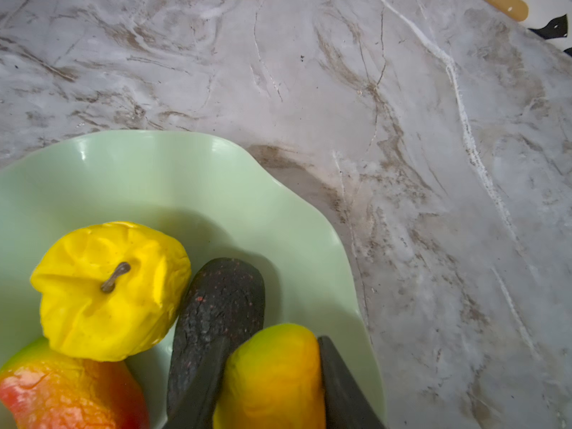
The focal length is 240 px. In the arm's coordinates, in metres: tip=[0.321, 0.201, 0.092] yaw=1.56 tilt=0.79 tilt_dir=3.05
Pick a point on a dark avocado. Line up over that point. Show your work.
Dark avocado: at (224, 300)
Spot straight below the gripper: (269, 347)
Error right in the image ≈ -0.021 m
Error up in the image ≈ 0.016 m
Image right, in the arm's axes = (cos(yaw), sin(yaw)) = (cos(1.56), sin(1.56)) = (0.011, 1.000)
Image up, in the arm's axes = (-sin(yaw), cos(yaw)) = (-1.000, 0.011)
Move = error right × image right + error up × image up = -0.021 × (0.011, 1.000) + 0.016 × (-1.000, 0.011) = (-0.016, -0.021) m
Goal = tip + move = (0.321, 0.201) + (-0.016, -0.021) = (0.305, 0.180) m
Length of the move = √((-0.016)² + (-0.021)²) = 0.026 m
Lined up to begin with (within 0.02 m)? 0.026 ≥ 0.02, so no
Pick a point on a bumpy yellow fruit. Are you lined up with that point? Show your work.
Bumpy yellow fruit: at (112, 276)
Spot straight below the gripper: (269, 347)
Error right in the image ≈ -0.068 m
Error up in the image ≈ 0.025 m
Image right, in the arm's axes = (cos(yaw), sin(yaw)) = (cos(1.56), sin(1.56)) = (0.011, 1.000)
Image up, in the arm's axes = (-sin(yaw), cos(yaw)) = (-1.000, 0.011)
Move = error right × image right + error up × image up = -0.068 × (0.011, 1.000) + 0.025 × (-1.000, 0.011) = (-0.026, -0.068) m
Goal = tip + move = (0.321, 0.201) + (-0.026, -0.068) = (0.295, 0.133) m
Length of the move = √((-0.026)² + (-0.068)²) = 0.073 m
Lined up (within 0.02 m)? 0.073 ≥ 0.02, so no
